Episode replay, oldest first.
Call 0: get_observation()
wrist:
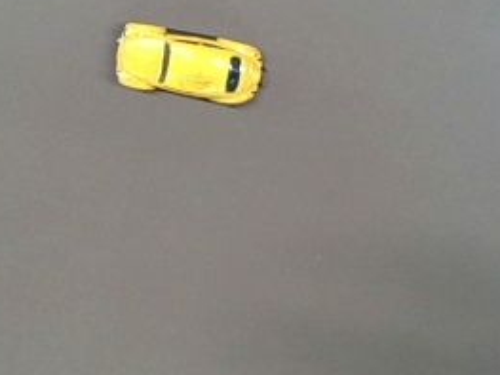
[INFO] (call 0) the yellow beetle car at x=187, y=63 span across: 4.6 cm
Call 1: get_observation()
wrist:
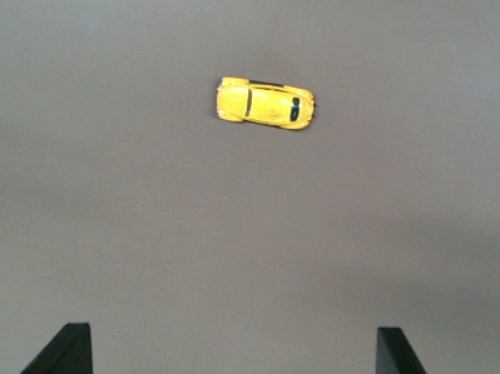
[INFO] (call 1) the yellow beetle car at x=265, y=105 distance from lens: 51.7 cm
